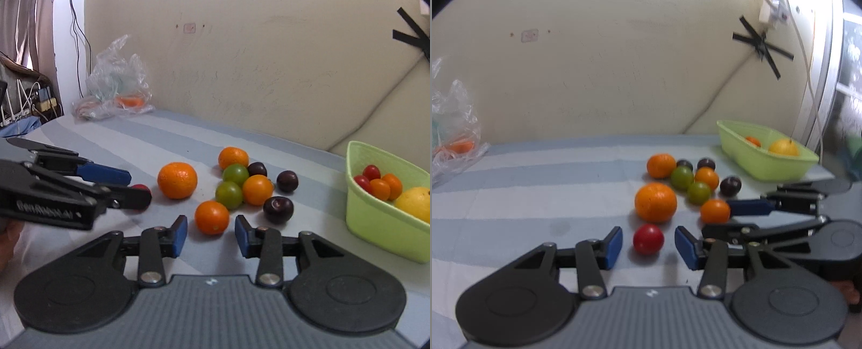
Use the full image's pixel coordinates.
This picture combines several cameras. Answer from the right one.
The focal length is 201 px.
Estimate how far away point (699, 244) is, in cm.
10.6
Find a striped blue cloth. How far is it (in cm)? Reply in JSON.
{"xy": [526, 198], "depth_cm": 20.0}
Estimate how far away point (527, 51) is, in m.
0.243
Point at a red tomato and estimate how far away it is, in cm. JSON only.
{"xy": [648, 239], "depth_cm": 14.5}
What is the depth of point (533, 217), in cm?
18.0
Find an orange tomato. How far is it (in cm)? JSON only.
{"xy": [706, 177], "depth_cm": 22.6}
